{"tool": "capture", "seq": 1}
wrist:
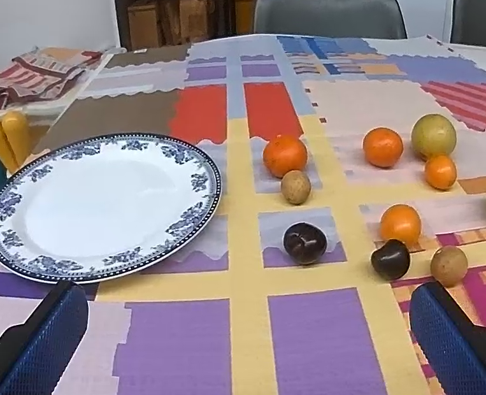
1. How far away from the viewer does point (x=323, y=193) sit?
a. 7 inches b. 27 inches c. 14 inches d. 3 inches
c
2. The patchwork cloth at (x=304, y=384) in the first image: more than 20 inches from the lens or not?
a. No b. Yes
a
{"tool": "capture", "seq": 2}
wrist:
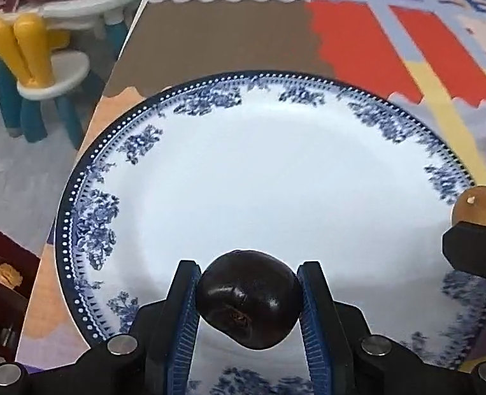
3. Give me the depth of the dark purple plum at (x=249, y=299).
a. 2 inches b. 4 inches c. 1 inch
b
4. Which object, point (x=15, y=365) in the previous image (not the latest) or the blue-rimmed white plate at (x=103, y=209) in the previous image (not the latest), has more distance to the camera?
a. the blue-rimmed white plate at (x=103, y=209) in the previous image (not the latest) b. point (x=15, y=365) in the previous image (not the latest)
a
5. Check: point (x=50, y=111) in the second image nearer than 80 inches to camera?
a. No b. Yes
b
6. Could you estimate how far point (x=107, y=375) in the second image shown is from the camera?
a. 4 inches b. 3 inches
b
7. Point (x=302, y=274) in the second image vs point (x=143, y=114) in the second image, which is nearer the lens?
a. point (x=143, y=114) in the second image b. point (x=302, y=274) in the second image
b
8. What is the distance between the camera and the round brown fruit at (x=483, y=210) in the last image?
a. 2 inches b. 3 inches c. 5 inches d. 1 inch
c
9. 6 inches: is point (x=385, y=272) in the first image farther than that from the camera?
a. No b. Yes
b
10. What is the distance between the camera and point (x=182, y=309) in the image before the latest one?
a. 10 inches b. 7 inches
a
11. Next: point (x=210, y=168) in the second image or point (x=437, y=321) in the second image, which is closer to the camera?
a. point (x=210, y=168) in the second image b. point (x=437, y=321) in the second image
b
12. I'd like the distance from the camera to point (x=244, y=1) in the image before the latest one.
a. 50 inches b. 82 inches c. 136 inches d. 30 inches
a
